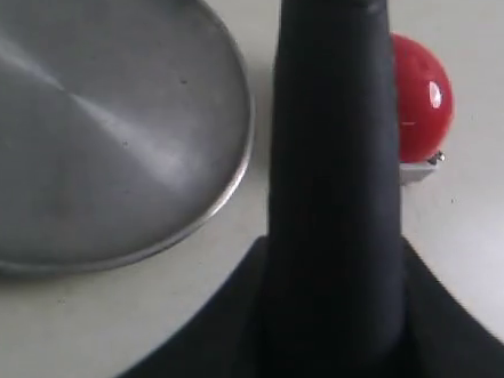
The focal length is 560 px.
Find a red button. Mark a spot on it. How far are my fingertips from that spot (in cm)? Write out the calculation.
Where the fingertips would meet: pixel (337, 274), depth ≈ 12.0 cm
Red button: pixel (424, 86), depth ≈ 33.4 cm
Forward = object depth − fingertip depth = 33.4 − 12.0 = 21.4 cm
Right of the fingertips ≈ 5.5 cm
Down from the fingertips ≈ -5.5 cm
Total distance = √(forward² + right² + down²) = √(21.4² + 5.5² + (-5.5)²) = 22.8 cm
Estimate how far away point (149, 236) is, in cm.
27.8
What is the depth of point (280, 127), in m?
0.082
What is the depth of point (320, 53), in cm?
8.0
